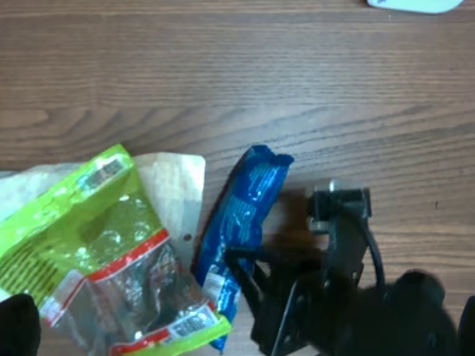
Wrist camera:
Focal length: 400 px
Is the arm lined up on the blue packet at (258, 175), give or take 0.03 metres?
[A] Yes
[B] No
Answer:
[B] No
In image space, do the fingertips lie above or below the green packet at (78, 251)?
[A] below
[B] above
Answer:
[A] below
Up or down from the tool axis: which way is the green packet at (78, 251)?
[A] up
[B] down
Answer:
[B] down
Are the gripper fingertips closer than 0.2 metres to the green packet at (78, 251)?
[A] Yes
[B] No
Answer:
[B] No
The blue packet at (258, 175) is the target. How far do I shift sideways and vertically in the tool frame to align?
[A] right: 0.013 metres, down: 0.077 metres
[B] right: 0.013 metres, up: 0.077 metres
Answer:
[A] right: 0.013 metres, down: 0.077 metres
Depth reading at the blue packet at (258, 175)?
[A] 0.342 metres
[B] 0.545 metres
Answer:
[A] 0.342 metres
